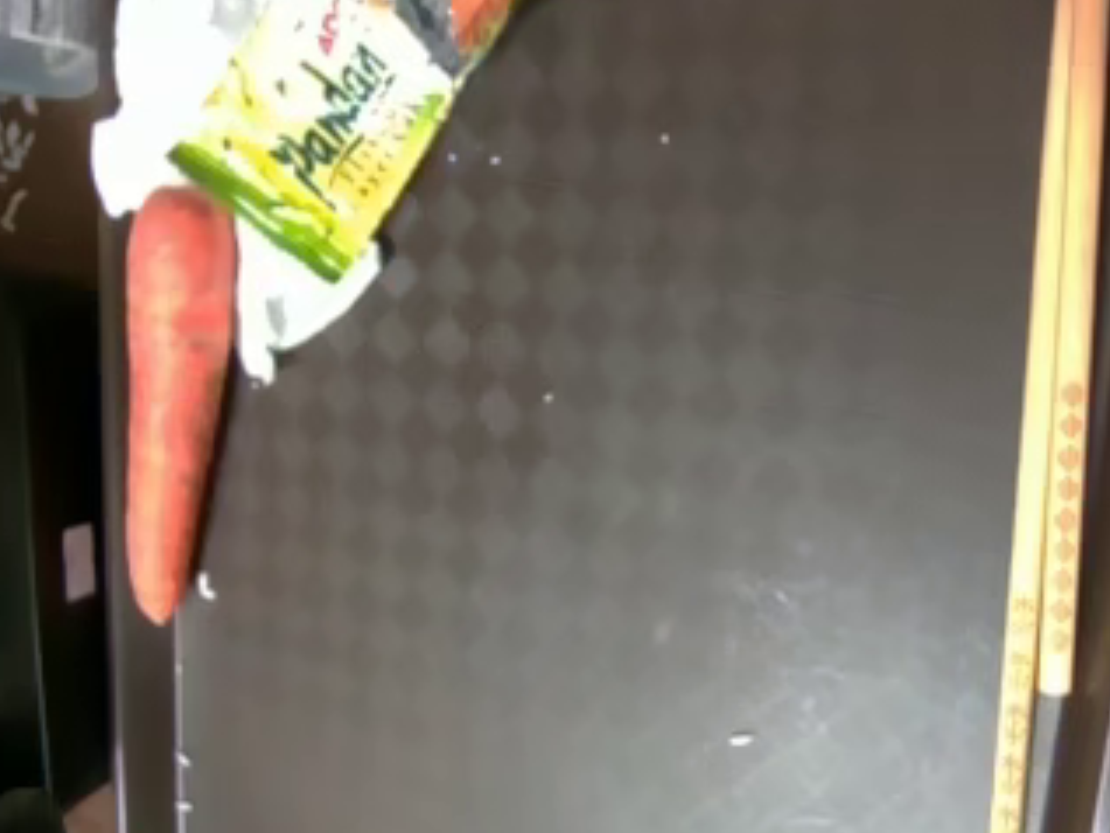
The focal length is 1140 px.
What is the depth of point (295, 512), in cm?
34.2
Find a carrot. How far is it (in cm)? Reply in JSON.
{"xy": [180, 260], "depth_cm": 31.5}
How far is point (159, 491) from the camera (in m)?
0.34
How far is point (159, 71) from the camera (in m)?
0.31
